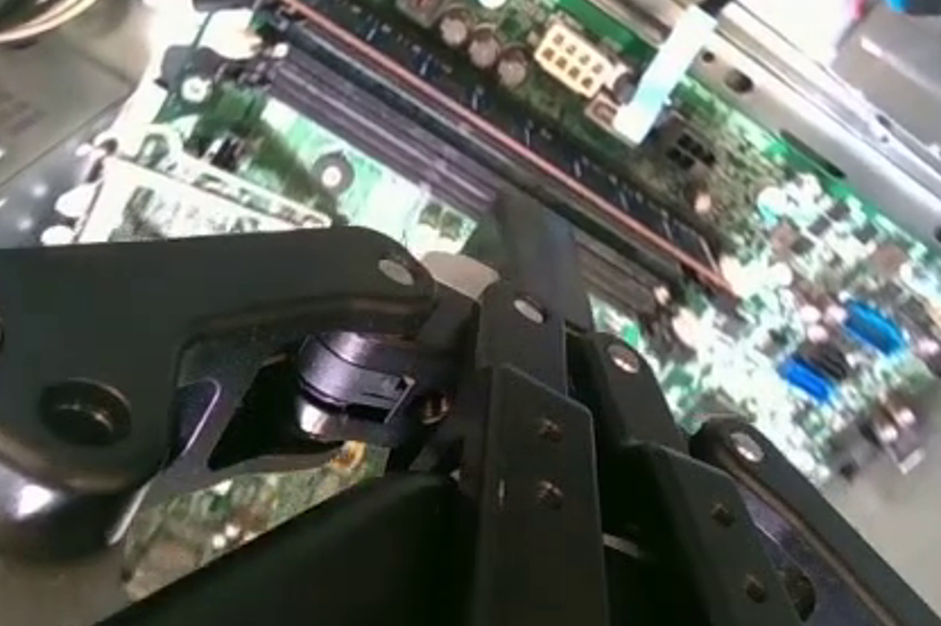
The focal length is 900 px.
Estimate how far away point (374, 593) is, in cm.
7.2
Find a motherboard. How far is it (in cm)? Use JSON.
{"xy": [426, 73], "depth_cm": 22.1}
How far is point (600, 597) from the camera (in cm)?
7.3
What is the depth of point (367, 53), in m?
0.213
